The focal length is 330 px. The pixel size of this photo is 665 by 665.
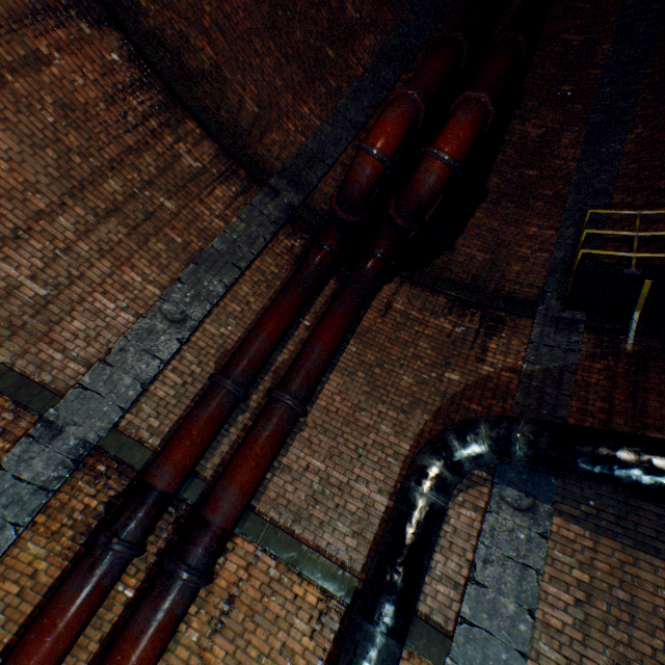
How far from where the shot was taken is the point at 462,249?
22.4ft

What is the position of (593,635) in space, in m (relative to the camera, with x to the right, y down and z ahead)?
(2.68, 3.10, 3.41)

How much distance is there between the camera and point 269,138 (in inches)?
261

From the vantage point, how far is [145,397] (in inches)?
185

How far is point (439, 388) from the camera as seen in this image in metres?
5.38

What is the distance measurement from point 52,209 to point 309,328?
3997mm

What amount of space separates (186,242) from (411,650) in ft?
20.6

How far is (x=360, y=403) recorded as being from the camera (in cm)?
529

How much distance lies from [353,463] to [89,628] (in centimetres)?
354

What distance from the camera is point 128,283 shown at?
4965 mm

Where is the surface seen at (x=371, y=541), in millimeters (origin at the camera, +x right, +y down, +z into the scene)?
(508, 2730, 4336)

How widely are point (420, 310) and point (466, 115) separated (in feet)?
9.97

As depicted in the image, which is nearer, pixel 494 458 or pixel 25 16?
pixel 494 458

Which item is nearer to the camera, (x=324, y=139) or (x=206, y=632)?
(x=206, y=632)

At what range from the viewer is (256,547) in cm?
432

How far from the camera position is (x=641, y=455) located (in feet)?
9.91

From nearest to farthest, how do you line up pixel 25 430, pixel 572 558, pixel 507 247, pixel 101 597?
pixel 101 597, pixel 572 558, pixel 25 430, pixel 507 247

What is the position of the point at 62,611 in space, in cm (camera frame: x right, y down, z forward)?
(-269, 278, 331)

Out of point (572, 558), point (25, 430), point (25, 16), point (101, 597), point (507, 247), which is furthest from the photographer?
point (507, 247)

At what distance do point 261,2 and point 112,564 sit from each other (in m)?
9.35

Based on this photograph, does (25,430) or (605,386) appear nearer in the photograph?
(25,430)

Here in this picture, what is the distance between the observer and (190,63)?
585 cm

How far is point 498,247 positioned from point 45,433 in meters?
7.90
